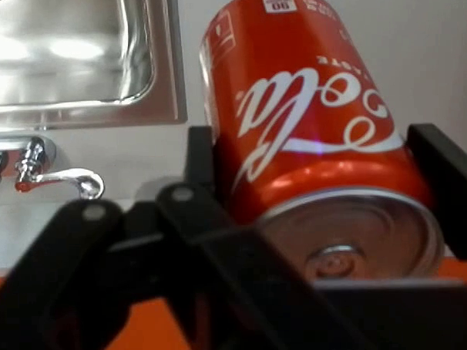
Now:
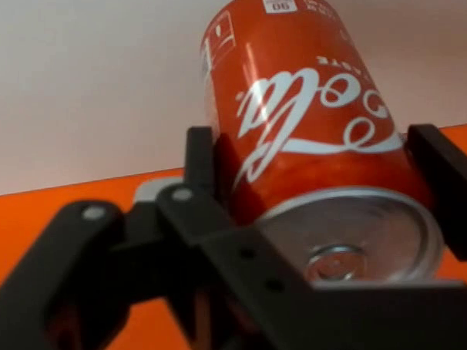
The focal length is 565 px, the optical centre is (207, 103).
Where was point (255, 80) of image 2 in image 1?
moved
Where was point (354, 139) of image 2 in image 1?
moved
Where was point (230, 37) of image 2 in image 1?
moved
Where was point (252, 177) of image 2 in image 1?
moved
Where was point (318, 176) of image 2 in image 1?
moved
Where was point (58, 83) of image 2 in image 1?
out of view
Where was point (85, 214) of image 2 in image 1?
on the gripper
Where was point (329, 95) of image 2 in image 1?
moved
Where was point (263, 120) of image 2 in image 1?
moved
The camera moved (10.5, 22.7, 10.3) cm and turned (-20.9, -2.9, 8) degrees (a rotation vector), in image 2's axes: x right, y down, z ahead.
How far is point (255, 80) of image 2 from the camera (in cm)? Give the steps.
Same point in image 1: it moved, so can't triangulate
Depth by eye ≈ 16.2 cm
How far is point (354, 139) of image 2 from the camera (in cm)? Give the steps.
Same point in image 1: it moved, so can't triangulate
Depth by eye ≈ 14.0 cm
